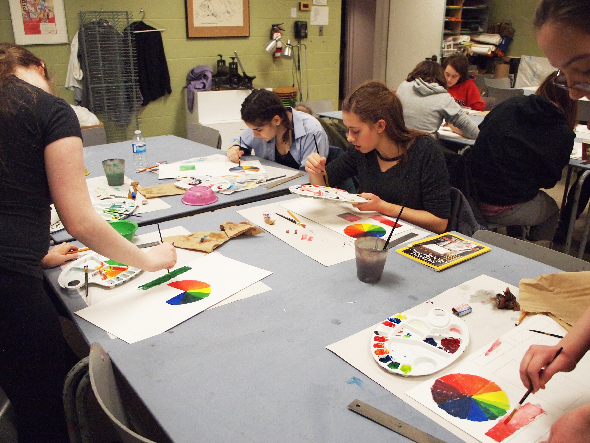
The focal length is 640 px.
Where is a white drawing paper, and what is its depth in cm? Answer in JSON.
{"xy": [157, 300], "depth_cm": 150.7}
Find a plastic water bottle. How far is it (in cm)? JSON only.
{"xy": [139, 152], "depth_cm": 254.6}
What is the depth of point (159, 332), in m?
1.395
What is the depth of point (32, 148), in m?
1.374
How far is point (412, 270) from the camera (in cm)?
162.9
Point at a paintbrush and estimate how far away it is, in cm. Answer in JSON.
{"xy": [530, 390], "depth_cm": 114.1}
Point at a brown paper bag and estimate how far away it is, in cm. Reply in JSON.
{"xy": [199, 240], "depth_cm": 178.7}
